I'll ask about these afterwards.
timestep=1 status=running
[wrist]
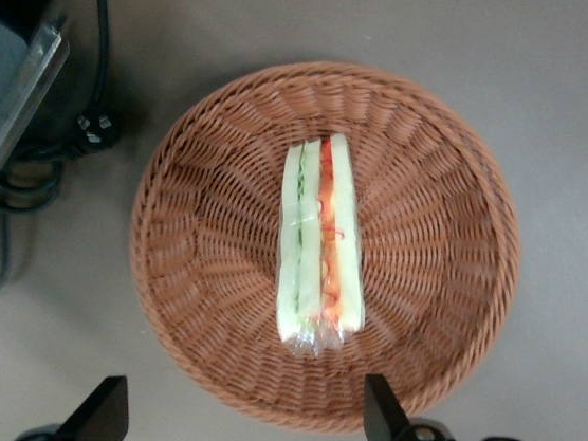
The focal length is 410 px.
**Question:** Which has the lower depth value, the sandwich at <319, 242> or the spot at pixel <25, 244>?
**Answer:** The sandwich at <319, 242>.

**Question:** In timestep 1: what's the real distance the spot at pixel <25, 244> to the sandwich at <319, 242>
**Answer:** 288 mm.

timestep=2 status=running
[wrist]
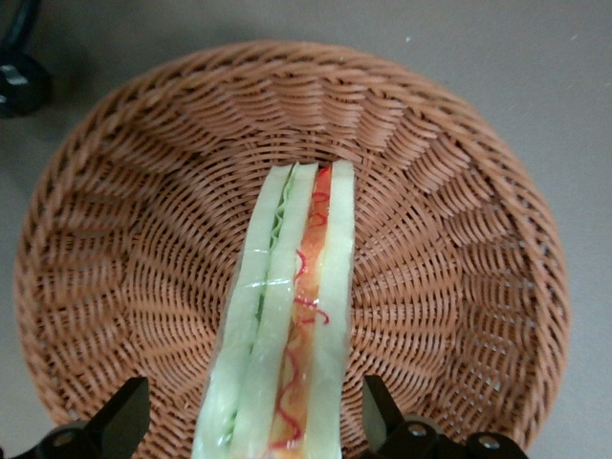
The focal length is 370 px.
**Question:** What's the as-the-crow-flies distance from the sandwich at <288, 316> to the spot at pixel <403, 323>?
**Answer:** 102 mm.

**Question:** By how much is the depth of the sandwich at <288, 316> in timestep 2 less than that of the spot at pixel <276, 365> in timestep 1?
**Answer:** 195 mm.

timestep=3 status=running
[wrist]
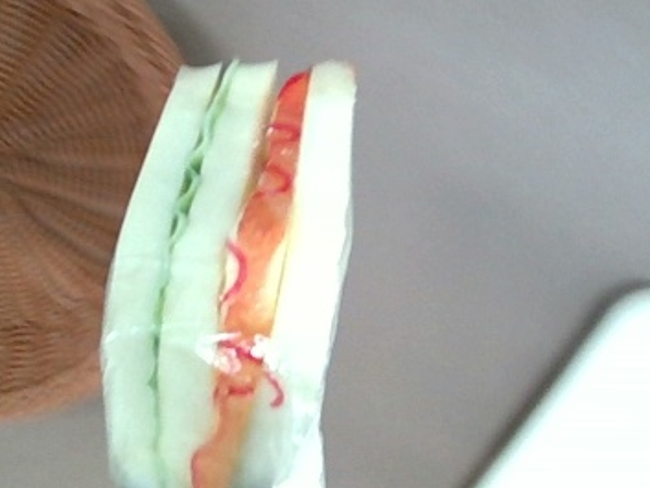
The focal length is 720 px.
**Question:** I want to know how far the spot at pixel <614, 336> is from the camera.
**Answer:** 455 mm.

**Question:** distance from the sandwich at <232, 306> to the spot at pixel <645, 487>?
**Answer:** 447 mm.

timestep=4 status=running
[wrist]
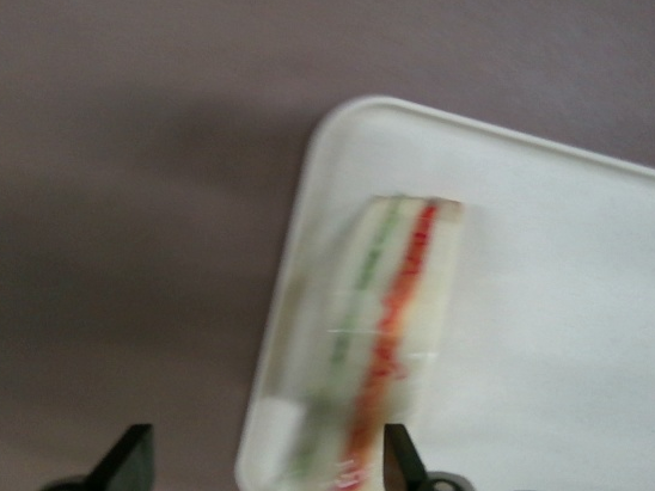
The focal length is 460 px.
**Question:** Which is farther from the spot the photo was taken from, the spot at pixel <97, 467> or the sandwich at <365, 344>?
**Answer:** The sandwich at <365, 344>.

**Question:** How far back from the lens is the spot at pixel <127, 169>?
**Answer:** 251 mm.

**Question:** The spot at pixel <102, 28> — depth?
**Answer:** 233 mm.

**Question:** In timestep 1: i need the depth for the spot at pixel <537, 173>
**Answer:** 324 mm.

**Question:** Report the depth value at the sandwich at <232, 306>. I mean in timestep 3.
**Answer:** 130 mm.

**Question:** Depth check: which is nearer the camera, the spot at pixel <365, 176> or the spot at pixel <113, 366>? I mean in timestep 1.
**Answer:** The spot at pixel <365, 176>.

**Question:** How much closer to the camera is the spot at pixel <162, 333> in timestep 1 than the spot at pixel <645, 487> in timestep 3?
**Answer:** 163 mm.

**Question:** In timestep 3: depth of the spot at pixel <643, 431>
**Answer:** 473 mm.

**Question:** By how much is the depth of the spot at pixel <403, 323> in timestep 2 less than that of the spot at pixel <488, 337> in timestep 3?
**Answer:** 226 mm.

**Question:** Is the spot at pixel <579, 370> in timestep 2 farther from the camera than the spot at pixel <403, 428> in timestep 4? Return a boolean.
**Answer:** True

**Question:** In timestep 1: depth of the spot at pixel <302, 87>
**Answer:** 284 mm.

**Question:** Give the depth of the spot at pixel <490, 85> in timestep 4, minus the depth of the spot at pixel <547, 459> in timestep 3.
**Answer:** -256 mm.

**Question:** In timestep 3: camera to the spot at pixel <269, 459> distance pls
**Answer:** 126 mm.

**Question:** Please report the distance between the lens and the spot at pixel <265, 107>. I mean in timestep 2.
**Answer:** 195 mm.

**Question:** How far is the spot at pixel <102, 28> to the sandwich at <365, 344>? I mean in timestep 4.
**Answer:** 204 mm.

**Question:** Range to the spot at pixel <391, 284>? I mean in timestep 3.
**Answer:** 442 mm.

